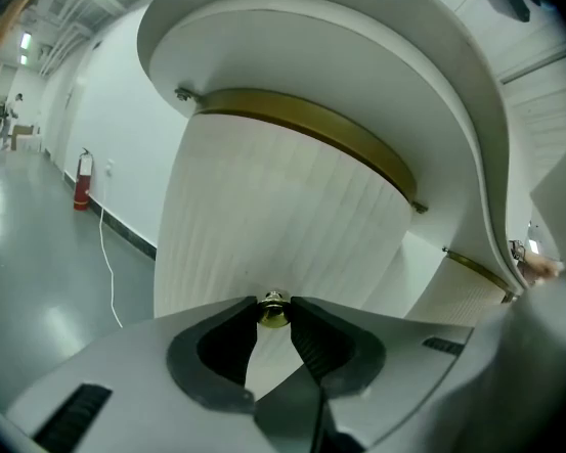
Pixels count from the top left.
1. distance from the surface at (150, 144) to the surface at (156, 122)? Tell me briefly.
12.8 centimeters or so.
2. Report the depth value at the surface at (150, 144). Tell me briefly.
I'd say 60.2 centimeters.
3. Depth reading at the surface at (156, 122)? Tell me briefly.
Depth: 57.4 centimeters.
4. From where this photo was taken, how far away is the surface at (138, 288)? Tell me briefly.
Roughly 58.8 centimeters.
